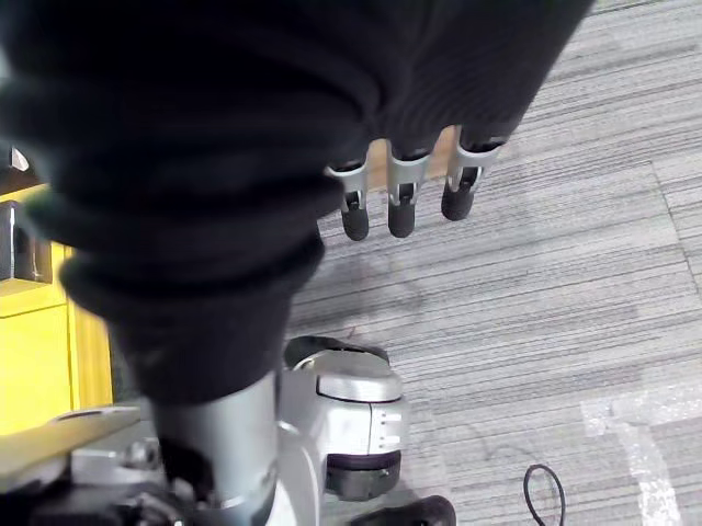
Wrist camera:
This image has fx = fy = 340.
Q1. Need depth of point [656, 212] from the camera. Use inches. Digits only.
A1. 24.8

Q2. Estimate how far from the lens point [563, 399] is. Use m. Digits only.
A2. 0.600

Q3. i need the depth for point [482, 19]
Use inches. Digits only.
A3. 2.5

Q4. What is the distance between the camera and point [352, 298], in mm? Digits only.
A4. 669

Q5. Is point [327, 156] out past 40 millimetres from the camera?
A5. Yes

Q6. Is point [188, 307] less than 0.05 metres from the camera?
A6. No

